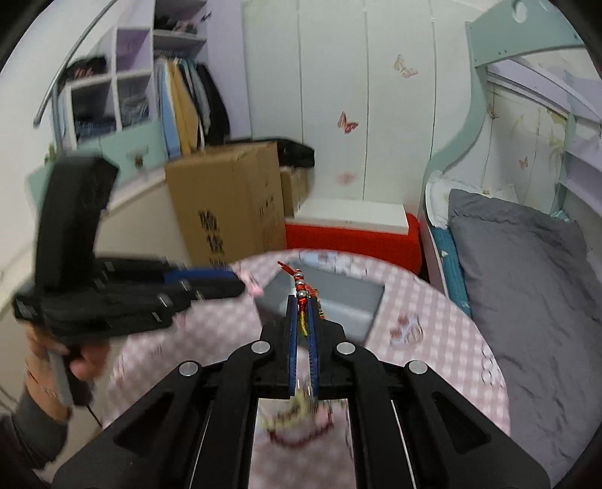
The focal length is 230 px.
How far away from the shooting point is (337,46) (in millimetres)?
945

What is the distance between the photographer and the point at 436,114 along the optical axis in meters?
1.00

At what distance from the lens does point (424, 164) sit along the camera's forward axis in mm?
1185

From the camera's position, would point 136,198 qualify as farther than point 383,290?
Yes

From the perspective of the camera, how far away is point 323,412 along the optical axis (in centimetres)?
20.6

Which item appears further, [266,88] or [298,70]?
[266,88]

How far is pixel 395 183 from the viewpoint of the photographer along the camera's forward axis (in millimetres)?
1312

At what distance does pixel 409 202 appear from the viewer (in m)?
1.35

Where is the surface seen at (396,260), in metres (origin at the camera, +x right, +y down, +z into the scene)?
(0.523, 0.079, 1.182)

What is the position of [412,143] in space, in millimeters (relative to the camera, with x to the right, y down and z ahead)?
(650, -591, 1145)

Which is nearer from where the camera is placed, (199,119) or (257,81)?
(199,119)

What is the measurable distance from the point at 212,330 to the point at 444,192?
4.256ft

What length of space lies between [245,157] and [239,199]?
0.16 m

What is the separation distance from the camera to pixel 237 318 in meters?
0.33

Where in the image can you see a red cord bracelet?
[303,292]

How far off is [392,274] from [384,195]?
3.680ft

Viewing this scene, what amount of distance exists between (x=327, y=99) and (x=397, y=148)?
19.62 inches

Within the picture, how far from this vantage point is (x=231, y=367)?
66 mm
